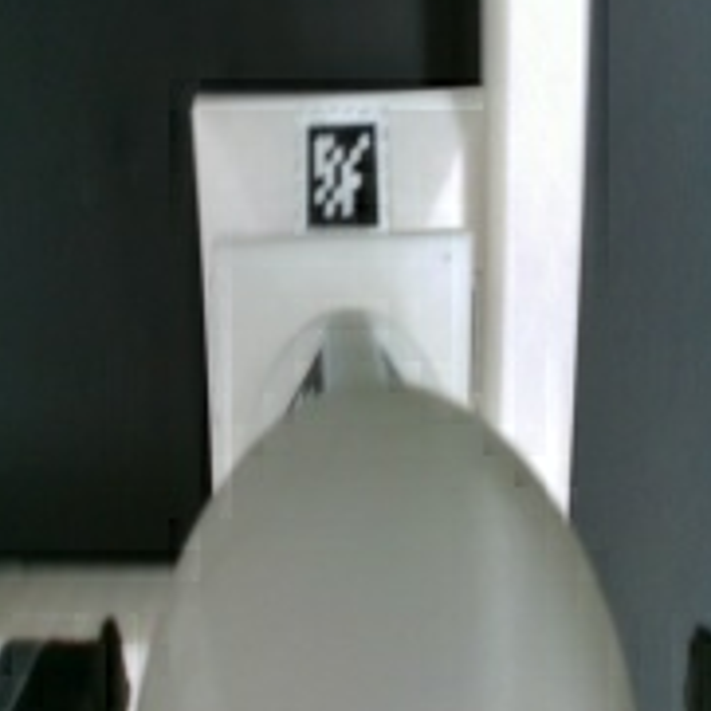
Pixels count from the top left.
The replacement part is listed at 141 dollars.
Need to know if the point at <390, 587> is further from the camera than the spot at <111, 520>.
No
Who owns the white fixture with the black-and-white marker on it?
Can't tell from the photo
Depth to the spot at <669, 457>, please. Measure in centimetres. Just the number.
20.6
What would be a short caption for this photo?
Pale rounded object before a white fixture
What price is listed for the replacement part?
The replacement part is listed at 141 dollars.
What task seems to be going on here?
Possibly lining something up with a white fixture
